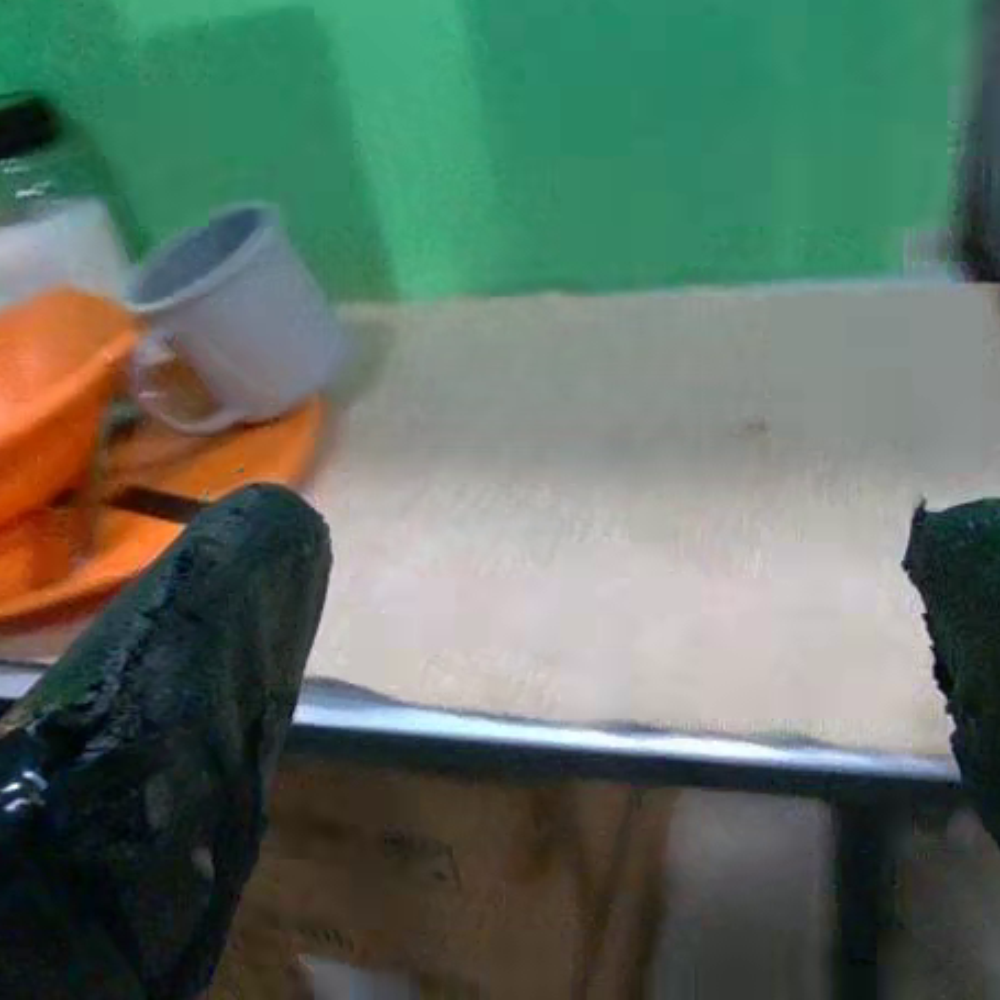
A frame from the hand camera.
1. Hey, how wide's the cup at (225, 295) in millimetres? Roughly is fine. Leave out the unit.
96
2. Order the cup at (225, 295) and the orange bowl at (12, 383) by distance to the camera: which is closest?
cup
